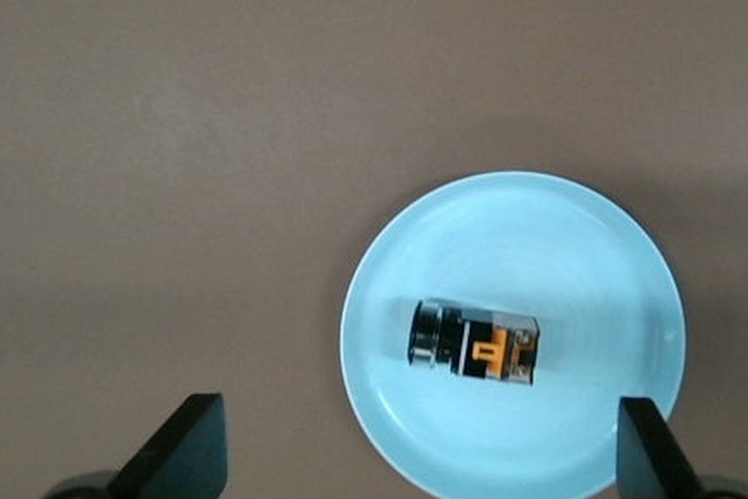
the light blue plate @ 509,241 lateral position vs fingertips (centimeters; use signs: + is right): +3.6
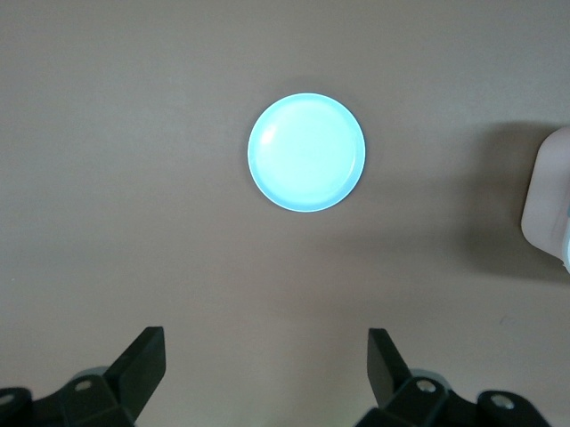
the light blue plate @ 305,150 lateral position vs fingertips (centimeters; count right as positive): +3.9
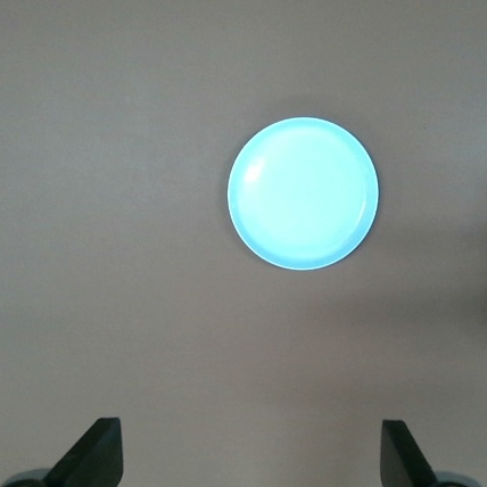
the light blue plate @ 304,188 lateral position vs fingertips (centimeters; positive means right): +4.2
